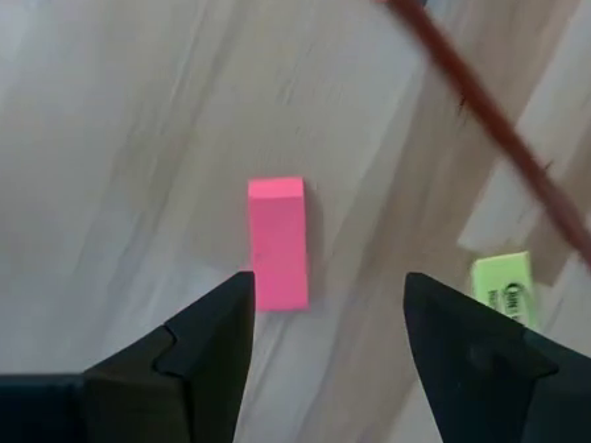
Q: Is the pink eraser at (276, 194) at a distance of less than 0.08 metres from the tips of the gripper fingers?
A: Yep.
